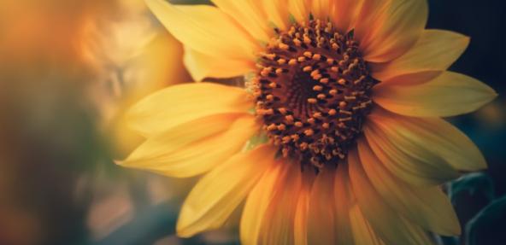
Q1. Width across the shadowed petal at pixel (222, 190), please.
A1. Just about 0.014 m.

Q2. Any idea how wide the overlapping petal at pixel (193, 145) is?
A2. The overlapping petal at pixel (193, 145): about 0.017 m.

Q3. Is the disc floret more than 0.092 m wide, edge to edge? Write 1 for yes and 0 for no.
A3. 0

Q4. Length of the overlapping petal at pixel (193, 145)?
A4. It comes to about 0.047 m.

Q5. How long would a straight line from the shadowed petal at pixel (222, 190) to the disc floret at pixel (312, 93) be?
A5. That's roughly 0.044 m.

